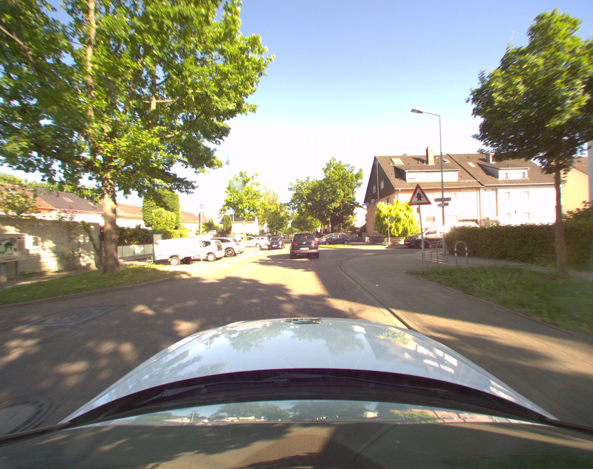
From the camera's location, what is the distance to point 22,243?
8.58 metres

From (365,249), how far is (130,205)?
47793 millimetres

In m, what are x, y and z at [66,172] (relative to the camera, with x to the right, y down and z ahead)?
(-9.96, -2.54, 9.43)

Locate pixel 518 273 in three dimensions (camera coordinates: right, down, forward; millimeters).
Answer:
(6211, 1138, 6326)

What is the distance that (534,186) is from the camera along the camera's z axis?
93.2 ft

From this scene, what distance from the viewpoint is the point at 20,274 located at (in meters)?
9.06

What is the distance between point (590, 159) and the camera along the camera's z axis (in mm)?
9922

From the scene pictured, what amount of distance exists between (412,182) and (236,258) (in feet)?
78.0

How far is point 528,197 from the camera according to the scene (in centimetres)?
2858

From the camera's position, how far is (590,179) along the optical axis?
990cm

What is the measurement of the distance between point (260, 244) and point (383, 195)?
1894 centimetres

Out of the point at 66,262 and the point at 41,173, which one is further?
the point at 66,262

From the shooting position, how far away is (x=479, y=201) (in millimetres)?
28339

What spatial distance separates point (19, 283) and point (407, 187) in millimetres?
31192

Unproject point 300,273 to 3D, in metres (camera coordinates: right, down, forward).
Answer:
(-0.02, 1.58, 8.88)

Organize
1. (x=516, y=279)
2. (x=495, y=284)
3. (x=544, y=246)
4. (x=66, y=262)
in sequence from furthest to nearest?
(x=66, y=262), (x=544, y=246), (x=516, y=279), (x=495, y=284)

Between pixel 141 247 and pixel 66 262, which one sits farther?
pixel 141 247

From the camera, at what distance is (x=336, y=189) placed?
3117cm

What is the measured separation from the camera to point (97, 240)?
12.7 meters

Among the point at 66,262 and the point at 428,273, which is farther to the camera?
the point at 66,262

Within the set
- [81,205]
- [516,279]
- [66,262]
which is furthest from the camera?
[81,205]

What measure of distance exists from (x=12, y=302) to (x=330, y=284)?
27.4 feet

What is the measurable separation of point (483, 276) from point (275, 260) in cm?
990
